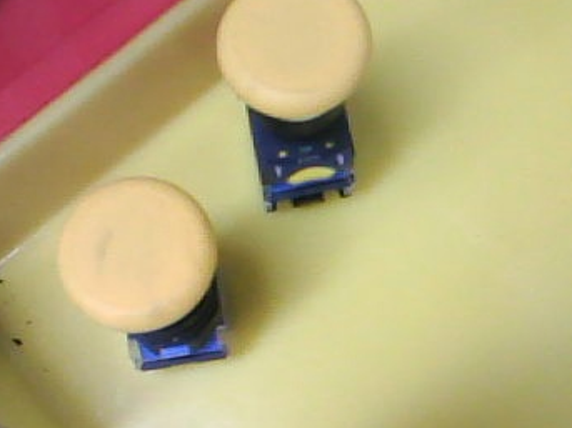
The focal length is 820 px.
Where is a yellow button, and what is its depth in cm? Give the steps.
Location: (294, 34)
Endpoints: (225, 11), (360, 78)
Span in the image = sqrt((360 - 225)**2 + (78 - 11)**2) = 151 px
Actual span ~ 3.8 cm
Distance from the camera = focal length * actual span / span in the image = 820 * 3.8 / 151 = 20.6 cm
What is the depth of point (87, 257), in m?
0.196
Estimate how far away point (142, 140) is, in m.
0.277
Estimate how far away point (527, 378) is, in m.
0.257
